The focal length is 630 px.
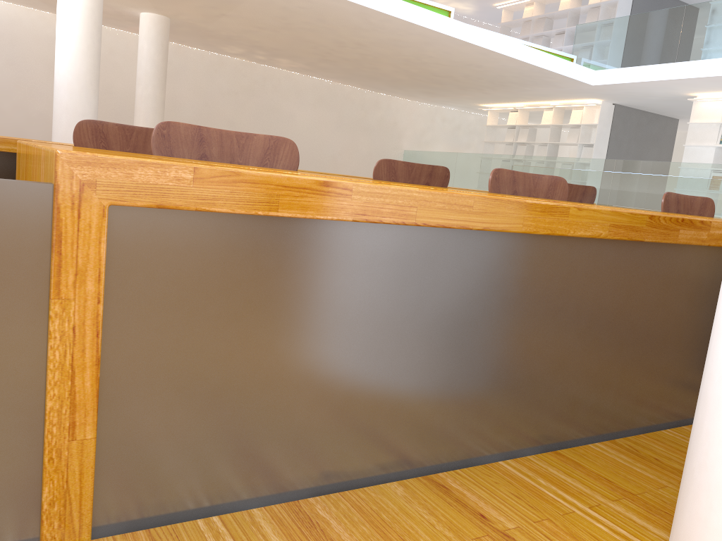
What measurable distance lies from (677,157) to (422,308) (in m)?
15.0

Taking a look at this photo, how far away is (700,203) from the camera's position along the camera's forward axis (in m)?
2.77

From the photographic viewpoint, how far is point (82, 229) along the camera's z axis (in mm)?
613

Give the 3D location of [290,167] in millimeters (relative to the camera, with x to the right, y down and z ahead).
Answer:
(-191, -278, 1685)

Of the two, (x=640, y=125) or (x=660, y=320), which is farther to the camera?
(x=640, y=125)

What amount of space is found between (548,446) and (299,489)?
1.53 feet

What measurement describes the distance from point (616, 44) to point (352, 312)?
980 centimetres

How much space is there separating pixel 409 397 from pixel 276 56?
431 inches

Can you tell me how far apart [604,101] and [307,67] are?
5.32 metres

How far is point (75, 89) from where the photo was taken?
6343mm

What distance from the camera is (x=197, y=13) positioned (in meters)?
8.89

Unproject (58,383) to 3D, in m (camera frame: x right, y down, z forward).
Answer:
(-0.30, 0.11, 0.63)

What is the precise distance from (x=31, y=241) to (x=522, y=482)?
73 cm

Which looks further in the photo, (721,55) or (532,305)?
(721,55)

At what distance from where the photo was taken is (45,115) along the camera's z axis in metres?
10.1

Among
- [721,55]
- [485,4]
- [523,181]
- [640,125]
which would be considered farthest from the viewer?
[485,4]

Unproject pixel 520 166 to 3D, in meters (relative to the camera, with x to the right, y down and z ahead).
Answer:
(1.08, -0.70, 4.23)

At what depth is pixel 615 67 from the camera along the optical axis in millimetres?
9205

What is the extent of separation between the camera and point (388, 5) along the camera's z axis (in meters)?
7.74

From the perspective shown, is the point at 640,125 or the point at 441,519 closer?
the point at 441,519

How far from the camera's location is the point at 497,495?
2.87 ft

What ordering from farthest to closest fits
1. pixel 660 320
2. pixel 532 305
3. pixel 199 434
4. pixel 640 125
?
1. pixel 640 125
2. pixel 660 320
3. pixel 532 305
4. pixel 199 434

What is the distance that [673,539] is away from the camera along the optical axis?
74 centimetres
